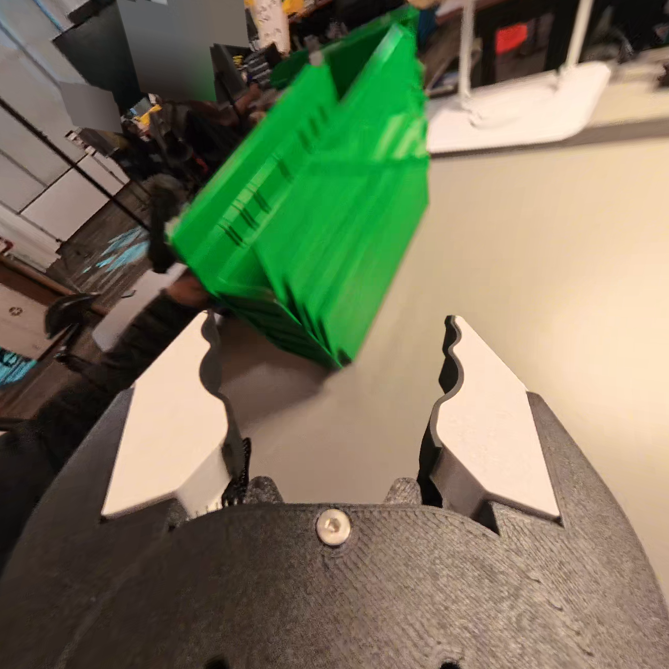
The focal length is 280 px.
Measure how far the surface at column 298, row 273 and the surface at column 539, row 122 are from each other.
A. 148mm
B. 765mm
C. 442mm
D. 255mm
C
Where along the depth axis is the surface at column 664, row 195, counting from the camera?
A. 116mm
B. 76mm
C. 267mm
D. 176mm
C
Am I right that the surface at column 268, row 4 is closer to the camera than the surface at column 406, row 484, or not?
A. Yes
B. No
B
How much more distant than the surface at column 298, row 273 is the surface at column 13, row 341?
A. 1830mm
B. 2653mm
B
